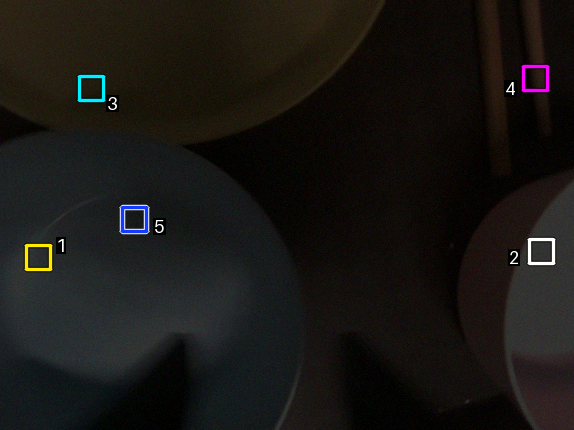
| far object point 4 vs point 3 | Point 4. |
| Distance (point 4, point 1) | 21.8 centimeters. |
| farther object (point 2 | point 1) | Point 2. |
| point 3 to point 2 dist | 19.8 centimeters. |
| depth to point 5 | 14.6 centimeters. |
